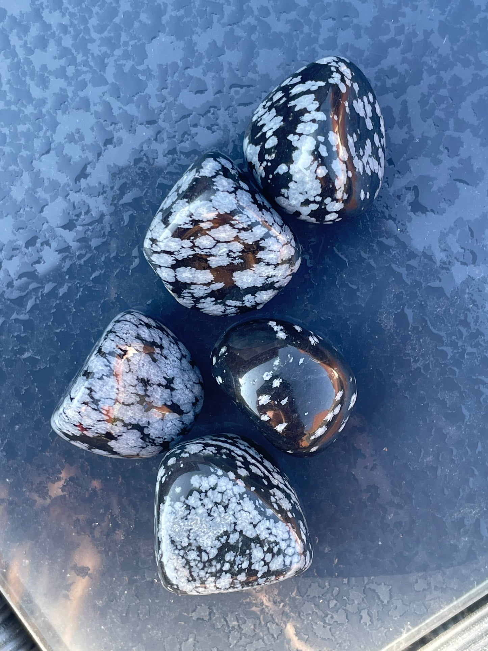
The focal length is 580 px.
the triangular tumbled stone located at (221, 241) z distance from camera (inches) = 4
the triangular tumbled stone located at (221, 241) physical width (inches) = 1
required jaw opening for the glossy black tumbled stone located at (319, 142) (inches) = 1
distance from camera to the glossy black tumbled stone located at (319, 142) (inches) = 4
